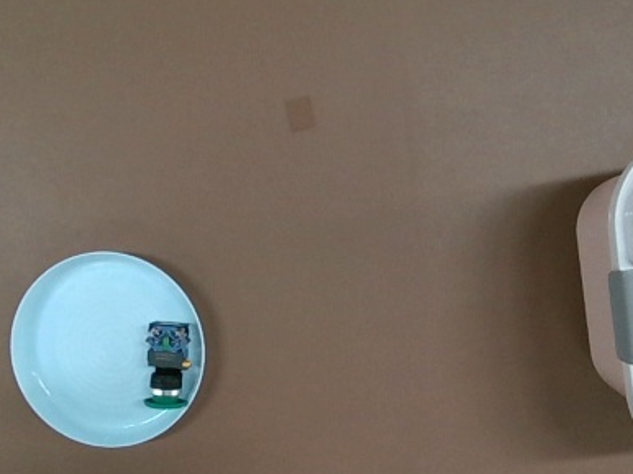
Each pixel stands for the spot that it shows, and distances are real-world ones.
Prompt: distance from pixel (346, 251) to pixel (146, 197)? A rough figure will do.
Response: The distance is about 19cm.

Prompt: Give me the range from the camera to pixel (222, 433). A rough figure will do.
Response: I'd say 59cm.

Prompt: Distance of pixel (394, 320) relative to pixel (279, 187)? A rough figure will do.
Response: approx 16cm

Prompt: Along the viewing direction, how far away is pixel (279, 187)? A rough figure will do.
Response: It's roughly 59cm from the lens.

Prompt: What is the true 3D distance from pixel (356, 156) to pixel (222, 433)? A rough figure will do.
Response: They're about 29cm apart.

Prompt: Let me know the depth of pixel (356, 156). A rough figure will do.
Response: Looks like 59cm.

